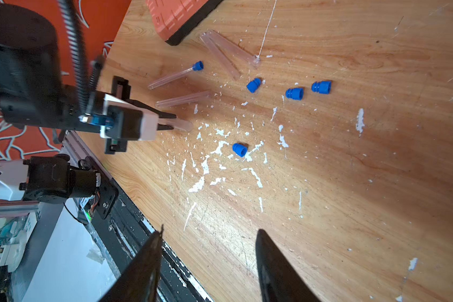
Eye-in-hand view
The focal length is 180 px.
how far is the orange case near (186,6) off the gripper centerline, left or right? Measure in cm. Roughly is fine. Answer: left 5
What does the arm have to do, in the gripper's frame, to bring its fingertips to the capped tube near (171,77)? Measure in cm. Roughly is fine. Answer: left 9; up 2; forward 37
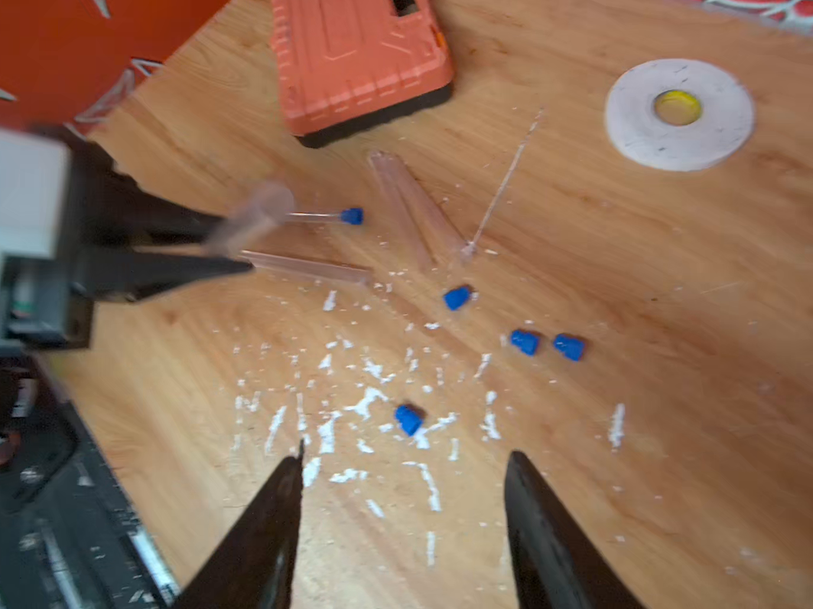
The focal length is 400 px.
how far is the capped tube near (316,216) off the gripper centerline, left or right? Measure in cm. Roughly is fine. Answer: left 10
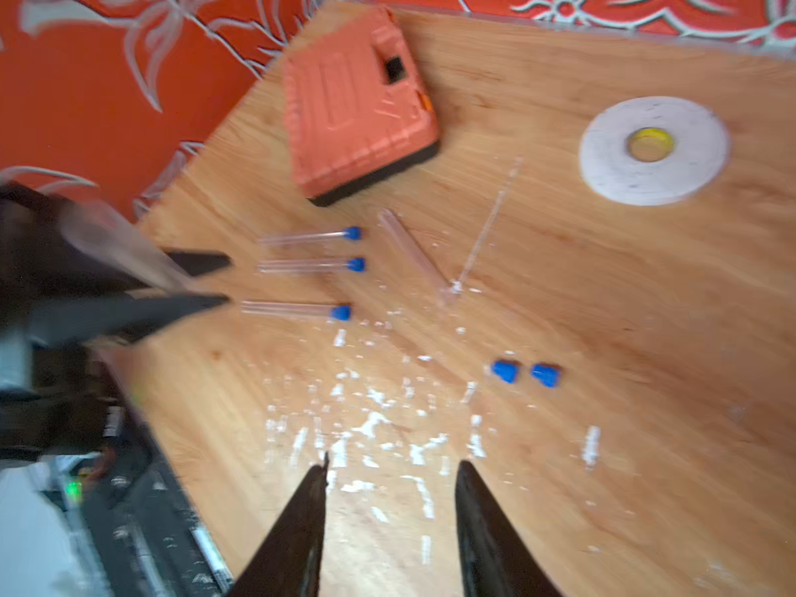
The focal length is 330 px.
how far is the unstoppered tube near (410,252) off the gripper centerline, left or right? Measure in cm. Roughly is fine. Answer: right 2
